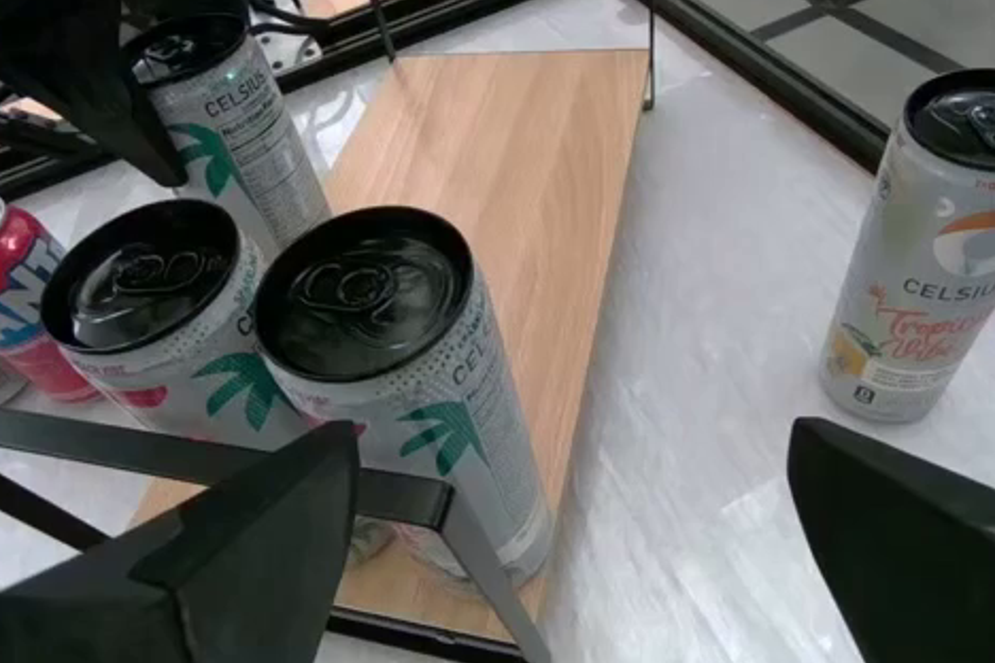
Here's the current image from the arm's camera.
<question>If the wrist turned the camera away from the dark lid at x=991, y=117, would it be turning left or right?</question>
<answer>left</answer>
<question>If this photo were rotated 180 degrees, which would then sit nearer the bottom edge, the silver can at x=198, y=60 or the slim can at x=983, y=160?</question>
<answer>the silver can</answer>
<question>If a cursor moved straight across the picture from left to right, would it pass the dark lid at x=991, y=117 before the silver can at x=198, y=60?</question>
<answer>no</answer>
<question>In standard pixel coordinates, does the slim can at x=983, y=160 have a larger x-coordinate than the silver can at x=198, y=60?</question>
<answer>yes</answer>
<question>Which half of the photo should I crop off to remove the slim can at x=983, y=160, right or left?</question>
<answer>right</answer>
